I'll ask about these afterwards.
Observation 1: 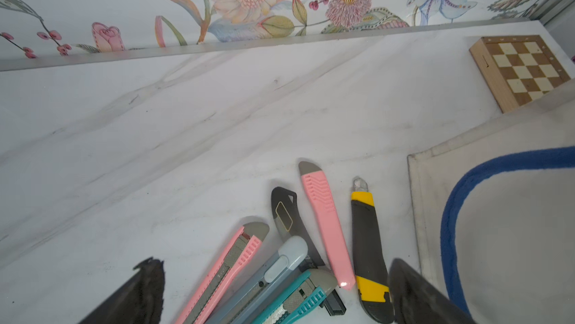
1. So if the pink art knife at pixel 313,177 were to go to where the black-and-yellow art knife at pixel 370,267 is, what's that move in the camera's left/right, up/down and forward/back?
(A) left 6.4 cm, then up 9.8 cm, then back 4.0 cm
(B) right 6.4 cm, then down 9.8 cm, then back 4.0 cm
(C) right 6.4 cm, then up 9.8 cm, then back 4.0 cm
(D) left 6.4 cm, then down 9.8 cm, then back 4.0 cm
B
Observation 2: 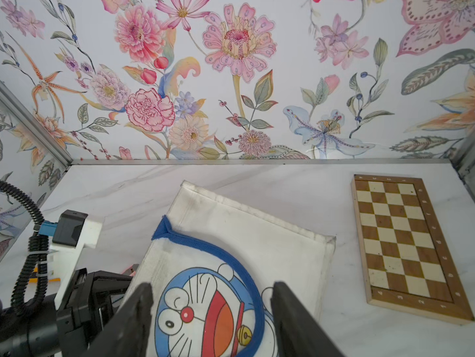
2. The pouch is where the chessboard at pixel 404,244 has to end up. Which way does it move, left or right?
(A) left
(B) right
A
